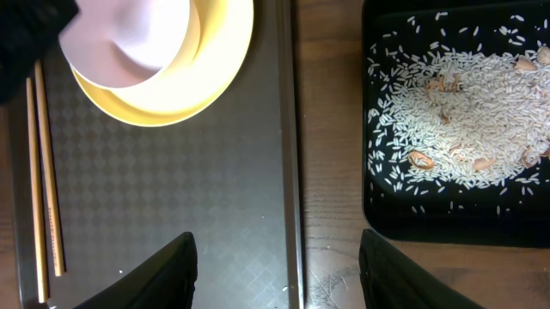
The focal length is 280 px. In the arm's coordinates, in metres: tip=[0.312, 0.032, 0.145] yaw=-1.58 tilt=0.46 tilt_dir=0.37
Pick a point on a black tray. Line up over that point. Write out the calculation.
Black tray: at (473, 224)
Where the gripper would land: (304, 192)
Offset right in the image ≈ 0.132 m
Offset up in the image ≈ -0.020 m
Image right, in the arm's axes = (cos(yaw), sin(yaw)) = (cos(-1.58), sin(-1.58)) = (-0.009, -1.000)
Image up, in the arm's axes = (-sin(yaw), cos(yaw)) = (1.000, -0.009)
Move = offset right × image right + offset up × image up = 0.132 × (-0.009, -1.000) + (-0.020) × (1.000, -0.009) = (-0.021, -0.132) m
Target = tip + move = (0.312, 0.032) + (-0.021, -0.132) = (0.291, -0.100) m
Distance to move = √((-0.021)² + (-0.132)²) = 0.134 m
Already lined up (within 0.02 m)? 0.134 ≥ 0.02, so no
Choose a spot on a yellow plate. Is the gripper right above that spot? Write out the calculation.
Yellow plate: at (184, 95)
Where the gripper would land: (304, 192)
Offset right in the image ≈ -0.112 m
Offset up in the image ≈ 0.088 m
Image right, in the arm's axes = (cos(yaw), sin(yaw)) = (cos(-1.58), sin(-1.58)) = (-0.009, -1.000)
Image up, in the arm's axes = (-sin(yaw), cos(yaw)) = (1.000, -0.009)
Move = offset right × image right + offset up × image up = -0.112 × (-0.009, -1.000) + 0.088 × (1.000, -0.009) = (0.089, 0.111) m
Target = tip + move = (0.312, 0.032) + (0.089, 0.111) = (0.401, 0.143) m
Distance to move = √(0.089² + 0.111²) = 0.142 m
Lined up (within 0.02 m)? 0.142 ≥ 0.02, so no
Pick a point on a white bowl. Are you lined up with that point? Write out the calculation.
White bowl: at (129, 38)
Where the gripper would land: (304, 192)
Offset right in the image ≈ -0.169 m
Offset up in the image ≈ 0.145 m
Image right, in the arm's axes = (cos(yaw), sin(yaw)) = (cos(-1.58), sin(-1.58)) = (-0.009, -1.000)
Image up, in the arm's axes = (-sin(yaw), cos(yaw)) = (1.000, -0.009)
Move = offset right × image right + offset up × image up = -0.169 × (-0.009, -1.000) + 0.145 × (1.000, -0.009) = (0.147, 0.168) m
Target = tip + move = (0.312, 0.032) + (0.147, 0.168) = (0.459, 0.200) m
Distance to move = √(0.147² + 0.168²) = 0.223 m
Lined up (within 0.02 m)? 0.223 ≥ 0.02, so no
